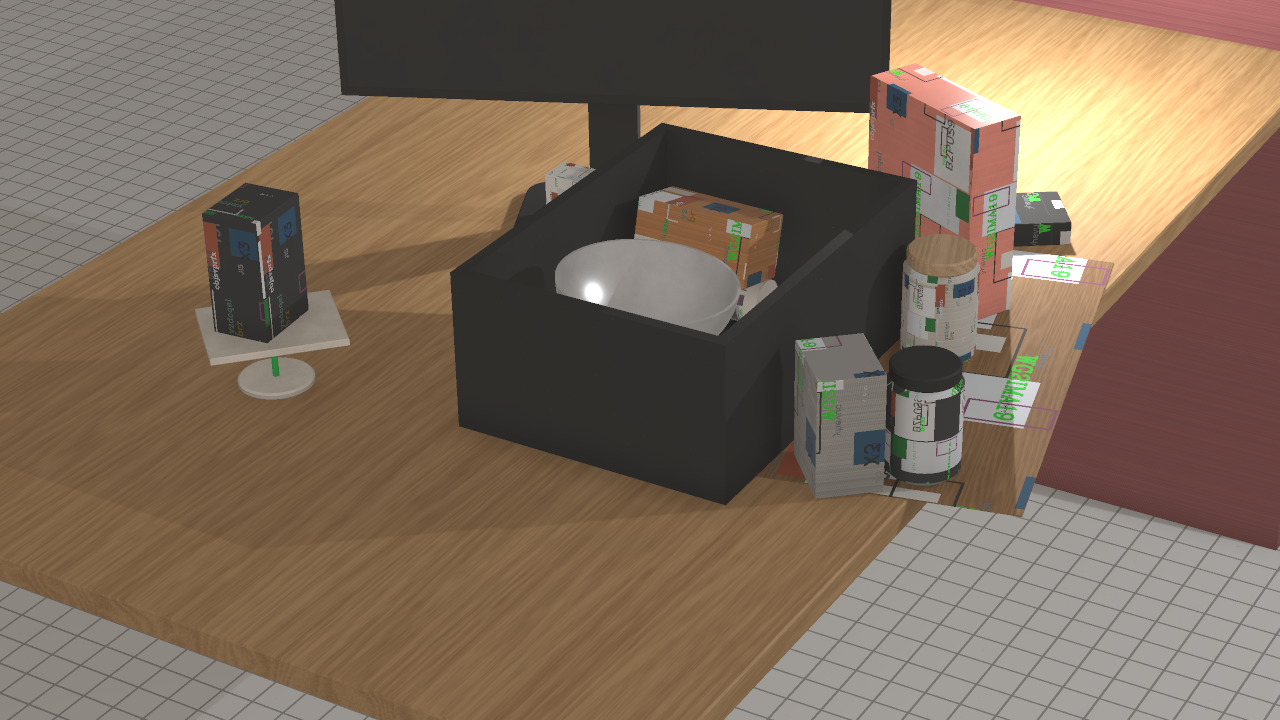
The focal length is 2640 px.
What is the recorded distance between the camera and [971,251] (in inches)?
104.37

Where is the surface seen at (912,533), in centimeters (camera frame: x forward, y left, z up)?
(378.6, -39.1, -24.9)

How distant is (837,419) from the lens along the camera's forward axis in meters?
2.431

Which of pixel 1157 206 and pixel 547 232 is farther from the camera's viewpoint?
pixel 1157 206

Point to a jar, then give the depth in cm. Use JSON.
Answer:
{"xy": [940, 294], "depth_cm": 263.9}

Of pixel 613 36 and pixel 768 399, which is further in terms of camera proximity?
pixel 613 36

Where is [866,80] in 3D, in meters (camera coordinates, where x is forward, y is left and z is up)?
(2.863, -0.246, 0.303)

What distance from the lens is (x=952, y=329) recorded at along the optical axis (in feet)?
8.724

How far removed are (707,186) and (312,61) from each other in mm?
2700

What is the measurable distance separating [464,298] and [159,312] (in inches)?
18.06

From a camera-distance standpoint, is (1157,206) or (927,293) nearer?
(927,293)

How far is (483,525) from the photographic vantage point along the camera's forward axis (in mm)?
2441

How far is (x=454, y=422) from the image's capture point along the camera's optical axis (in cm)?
260.8

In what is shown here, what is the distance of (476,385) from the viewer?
256.2cm

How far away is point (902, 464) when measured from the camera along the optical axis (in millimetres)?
2477

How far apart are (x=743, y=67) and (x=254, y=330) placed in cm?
62.8

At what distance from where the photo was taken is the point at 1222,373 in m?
3.653

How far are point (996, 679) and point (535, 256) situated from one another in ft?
3.773

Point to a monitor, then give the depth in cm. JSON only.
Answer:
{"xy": [617, 56], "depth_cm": 288.6}
